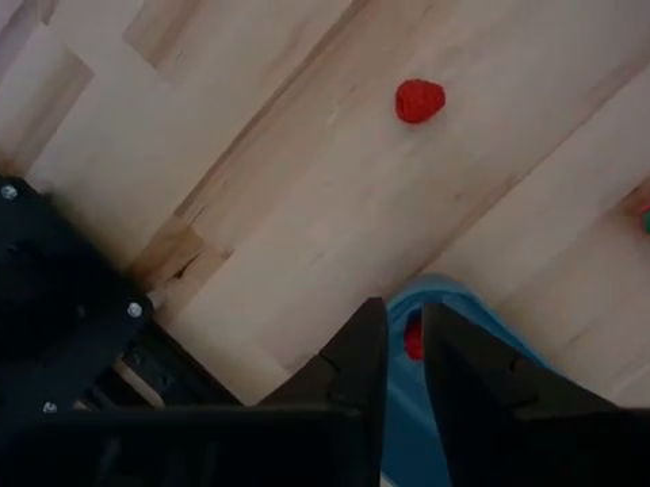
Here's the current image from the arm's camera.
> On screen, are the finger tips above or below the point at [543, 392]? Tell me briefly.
In the photo, the finger tips are above the point at [543, 392].
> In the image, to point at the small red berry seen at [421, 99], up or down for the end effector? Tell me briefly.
It's up.
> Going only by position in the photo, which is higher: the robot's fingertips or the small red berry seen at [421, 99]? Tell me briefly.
In the photo, the small red berry seen at [421, 99] appears higher than the robot's fingertips.
